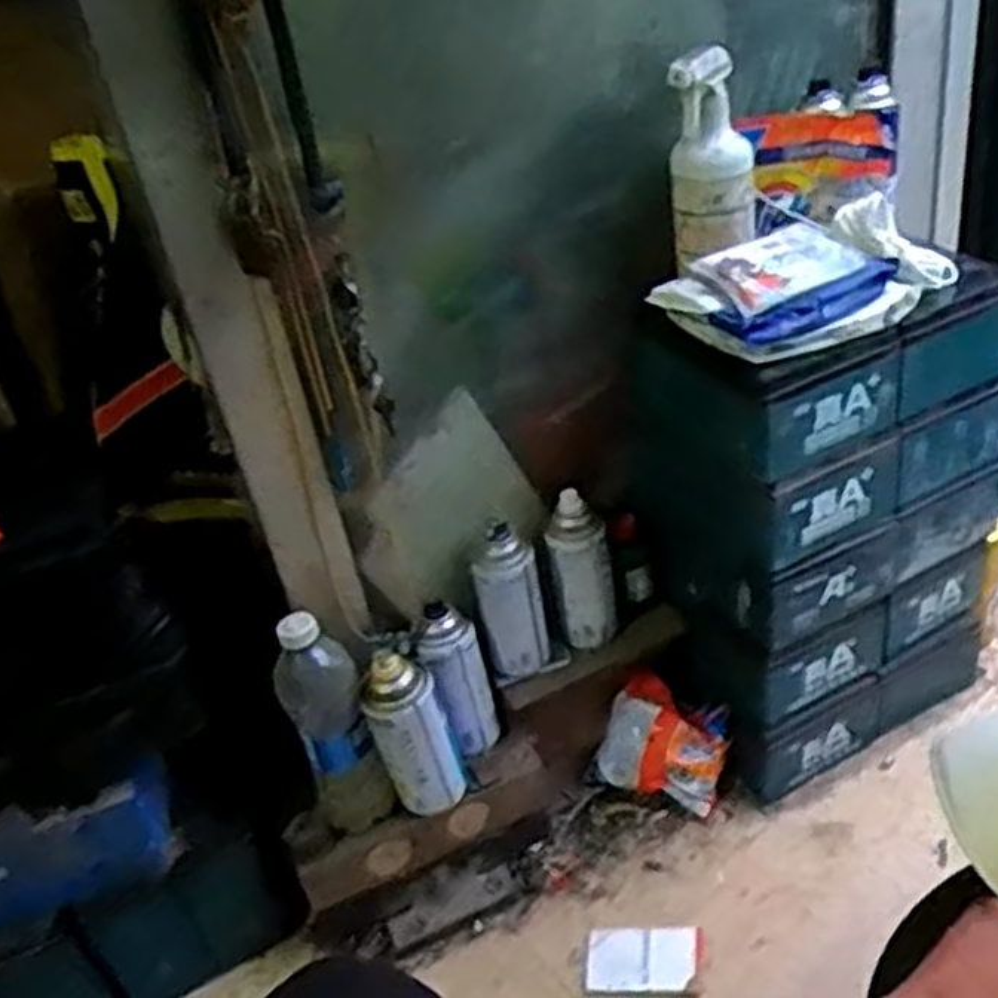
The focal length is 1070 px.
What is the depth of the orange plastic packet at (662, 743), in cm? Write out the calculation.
Edges: (608, 720), (725, 762)
True span ≈ 12.8 cm
Apparent span = sqrt((725 - 608)^2 + (762 - 720)^2) = 124 px
Depth = focal length * true span / apparent span = 1070 * 12.8 / 124 = 110.5 cm
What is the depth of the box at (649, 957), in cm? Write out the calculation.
Edges: (584, 962), (700, 962)
True span ≈ 10.4 cm
Apparent span = 700 - 584 = 116 px
Depth = focal length * true span / apparent span = 1070 * 10.4 / 116 = 95.9 cm
